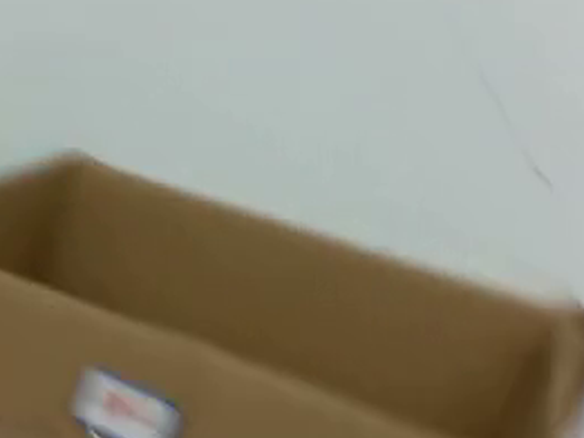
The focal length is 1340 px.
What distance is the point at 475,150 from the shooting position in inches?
22.94

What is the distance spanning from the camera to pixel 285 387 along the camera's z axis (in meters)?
0.423

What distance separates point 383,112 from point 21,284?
20.5cm

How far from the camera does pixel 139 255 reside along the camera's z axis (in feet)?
2.006

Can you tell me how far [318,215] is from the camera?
0.609 metres

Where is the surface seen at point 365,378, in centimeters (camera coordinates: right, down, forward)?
(3.2, 7.0, 58.8)

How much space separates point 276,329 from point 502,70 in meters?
0.147

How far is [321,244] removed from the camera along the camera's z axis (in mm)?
584

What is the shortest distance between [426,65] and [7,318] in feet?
0.734

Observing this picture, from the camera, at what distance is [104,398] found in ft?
1.456

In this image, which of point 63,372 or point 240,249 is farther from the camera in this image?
point 240,249

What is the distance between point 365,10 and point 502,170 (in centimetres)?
9.0

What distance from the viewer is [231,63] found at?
60.7 centimetres

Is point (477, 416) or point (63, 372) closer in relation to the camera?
point (63, 372)

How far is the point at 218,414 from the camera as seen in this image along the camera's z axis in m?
0.431

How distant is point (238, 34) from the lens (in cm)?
60.4

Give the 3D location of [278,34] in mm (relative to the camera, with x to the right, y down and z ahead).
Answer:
(-6, -82, 598)

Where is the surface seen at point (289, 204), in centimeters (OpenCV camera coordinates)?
(-0.1, -0.7, 61.3)

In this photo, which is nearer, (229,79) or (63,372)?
(63,372)

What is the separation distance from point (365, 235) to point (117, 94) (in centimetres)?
13.4

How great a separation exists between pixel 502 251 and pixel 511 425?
8.0 cm
